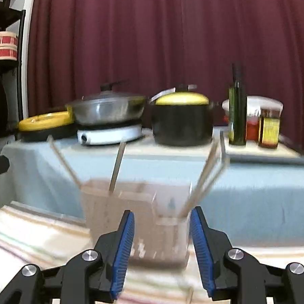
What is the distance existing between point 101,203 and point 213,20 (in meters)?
0.959

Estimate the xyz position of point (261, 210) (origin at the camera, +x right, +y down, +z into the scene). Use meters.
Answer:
(0.276, 0.145, 0.456)

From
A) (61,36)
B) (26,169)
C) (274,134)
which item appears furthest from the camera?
(61,36)

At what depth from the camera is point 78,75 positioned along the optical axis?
111.8cm

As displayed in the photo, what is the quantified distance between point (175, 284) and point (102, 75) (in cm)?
108.6

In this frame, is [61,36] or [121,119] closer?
[121,119]

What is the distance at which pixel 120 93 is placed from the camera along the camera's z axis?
73.7cm

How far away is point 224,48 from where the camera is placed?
33.97 inches

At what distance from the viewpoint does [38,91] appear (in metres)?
1.132

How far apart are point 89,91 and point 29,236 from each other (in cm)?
88.5

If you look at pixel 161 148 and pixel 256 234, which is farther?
pixel 161 148

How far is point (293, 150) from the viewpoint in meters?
0.549

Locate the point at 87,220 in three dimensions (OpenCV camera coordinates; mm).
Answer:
(-118, 122, 348)

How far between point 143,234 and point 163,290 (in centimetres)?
9.9

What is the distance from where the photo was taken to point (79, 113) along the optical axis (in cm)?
68.8

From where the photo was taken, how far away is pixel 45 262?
0.330 m

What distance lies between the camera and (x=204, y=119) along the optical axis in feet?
2.145

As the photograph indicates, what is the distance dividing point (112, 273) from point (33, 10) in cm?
157.4

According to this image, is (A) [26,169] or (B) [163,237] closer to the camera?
(B) [163,237]

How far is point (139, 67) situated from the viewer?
1027 millimetres

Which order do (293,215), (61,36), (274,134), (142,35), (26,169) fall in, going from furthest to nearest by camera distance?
(61,36) → (142,35) → (26,169) → (274,134) → (293,215)

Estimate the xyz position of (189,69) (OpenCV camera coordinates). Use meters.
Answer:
(0.178, -0.405, 0.938)

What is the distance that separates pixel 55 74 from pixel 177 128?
3.025 feet
